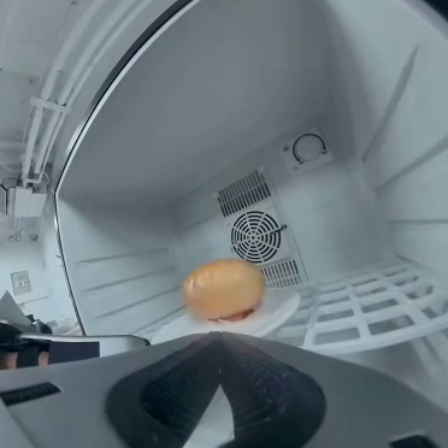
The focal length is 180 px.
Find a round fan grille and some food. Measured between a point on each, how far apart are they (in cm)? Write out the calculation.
Round fan grille: at (255, 235), depth: about 28.0 cm
Food: at (223, 289), depth: about 15.3 cm
Gap in the image plane: about 7.2 cm
Depth gap = 28.0 - 15.3 = 12.7 cm
Distance = sqrt(gap in the image plane^2 + depth gap^2) = sqrt(7.2^2 + 12.7^2) = 14.6 cm
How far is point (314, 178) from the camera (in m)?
0.229
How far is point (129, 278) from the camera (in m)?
0.268
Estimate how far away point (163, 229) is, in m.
0.354
